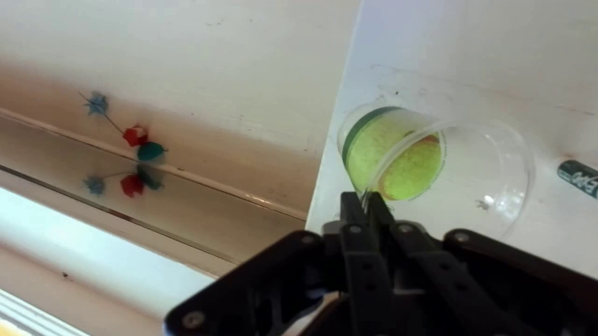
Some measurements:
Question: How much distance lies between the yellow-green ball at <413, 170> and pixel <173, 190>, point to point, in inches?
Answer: approx 23.1 inches

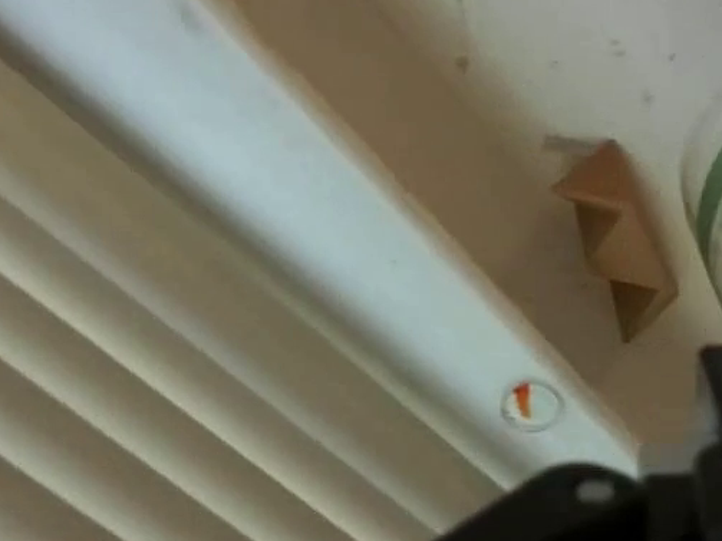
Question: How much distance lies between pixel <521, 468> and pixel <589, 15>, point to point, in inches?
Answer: approx 5.6 inches

